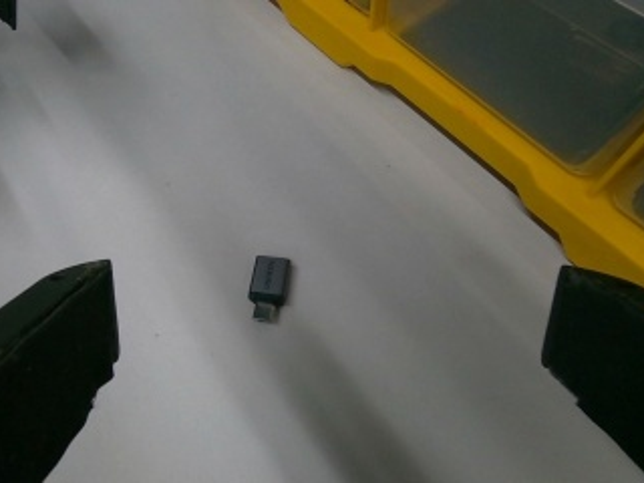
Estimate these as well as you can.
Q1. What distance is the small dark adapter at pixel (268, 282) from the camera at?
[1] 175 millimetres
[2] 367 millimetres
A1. [1]

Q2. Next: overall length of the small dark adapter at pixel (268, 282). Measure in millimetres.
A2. 26 millimetres

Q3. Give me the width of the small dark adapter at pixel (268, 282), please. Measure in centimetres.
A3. 1.4 centimetres

